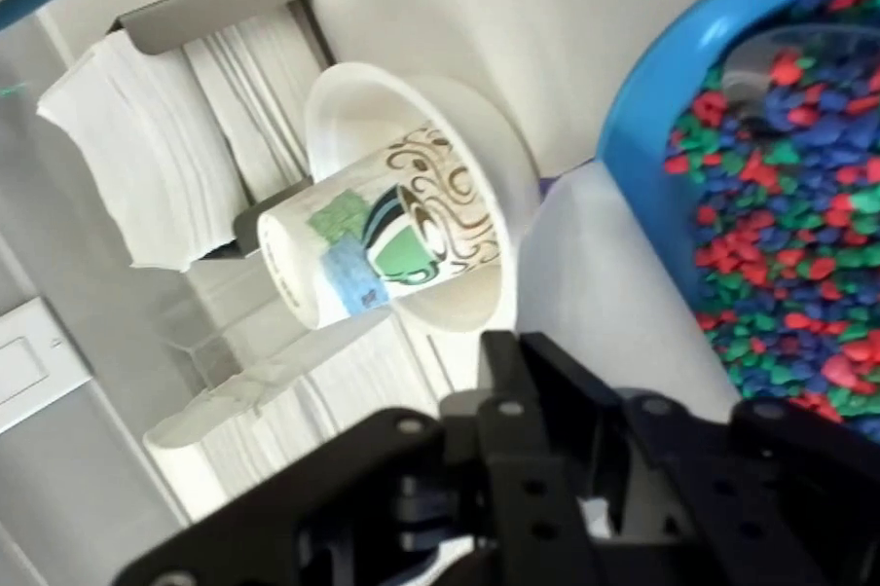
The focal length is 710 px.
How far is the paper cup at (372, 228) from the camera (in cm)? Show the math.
Physical size ≈ 6.5 cm
Edges: (342, 170), (407, 295)
Size in the image = √((407 - 342)² + (295 - 170)²) = 141 px
Distance = focal length × physical size / size in the image = 710 × 6.5 / 141 = 32.7 cm
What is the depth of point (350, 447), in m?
0.11
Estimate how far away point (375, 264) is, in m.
0.32
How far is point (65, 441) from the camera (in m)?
0.52
